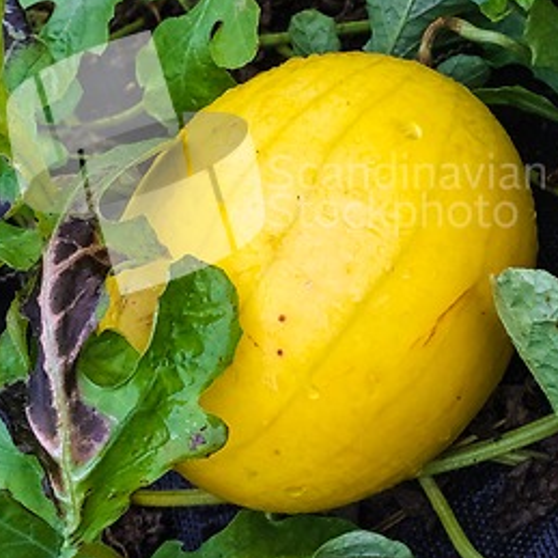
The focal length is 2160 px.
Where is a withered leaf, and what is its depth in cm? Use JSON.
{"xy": [65, 343], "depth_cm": 93.0}
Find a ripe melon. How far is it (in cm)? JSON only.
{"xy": [343, 272], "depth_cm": 91.6}
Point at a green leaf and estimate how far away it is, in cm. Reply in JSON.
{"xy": [164, 395], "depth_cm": 90.3}
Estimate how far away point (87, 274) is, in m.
0.944
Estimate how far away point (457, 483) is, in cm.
101.4
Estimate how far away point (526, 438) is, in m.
0.972
